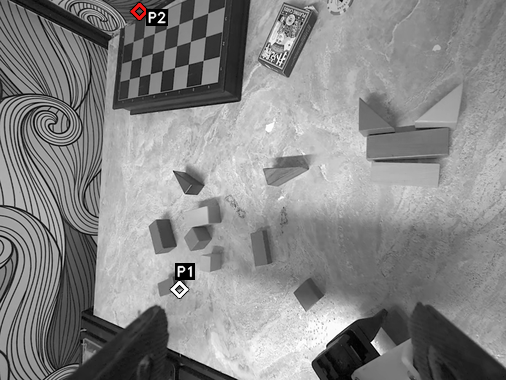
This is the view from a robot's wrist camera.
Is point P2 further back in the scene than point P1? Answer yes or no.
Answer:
yes
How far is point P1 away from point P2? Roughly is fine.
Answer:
63 centimetres
